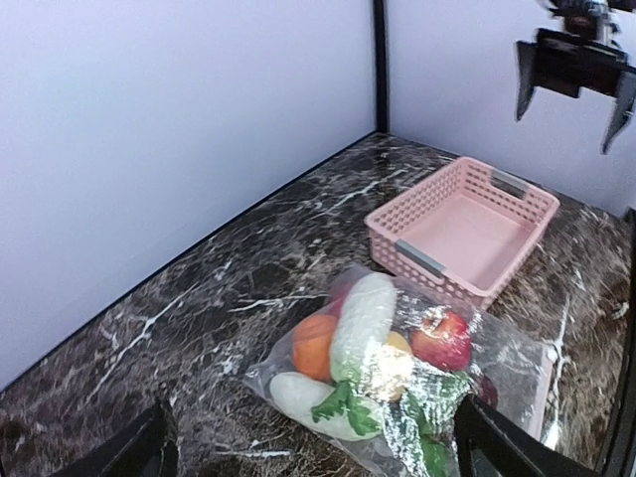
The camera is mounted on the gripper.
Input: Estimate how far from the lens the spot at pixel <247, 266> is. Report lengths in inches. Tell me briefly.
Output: Maybe 21.9 inches.
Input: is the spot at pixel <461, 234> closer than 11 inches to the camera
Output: no
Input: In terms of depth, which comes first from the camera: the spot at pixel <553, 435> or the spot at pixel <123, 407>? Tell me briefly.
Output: The spot at pixel <553, 435>, I think.
